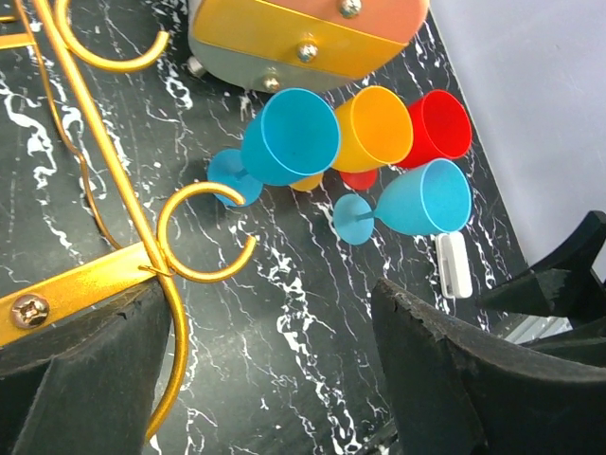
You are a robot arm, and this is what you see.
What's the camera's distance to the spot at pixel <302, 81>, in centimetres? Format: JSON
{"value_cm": 50.6}
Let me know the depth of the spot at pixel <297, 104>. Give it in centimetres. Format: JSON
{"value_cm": 39.7}
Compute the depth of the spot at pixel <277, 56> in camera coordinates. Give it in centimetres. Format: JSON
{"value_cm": 44.7}
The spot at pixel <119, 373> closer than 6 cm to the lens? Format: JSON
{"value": false}
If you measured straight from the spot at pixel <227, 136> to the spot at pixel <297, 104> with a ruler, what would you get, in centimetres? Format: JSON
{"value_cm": 15.1}
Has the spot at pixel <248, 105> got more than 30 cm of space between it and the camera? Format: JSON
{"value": true}
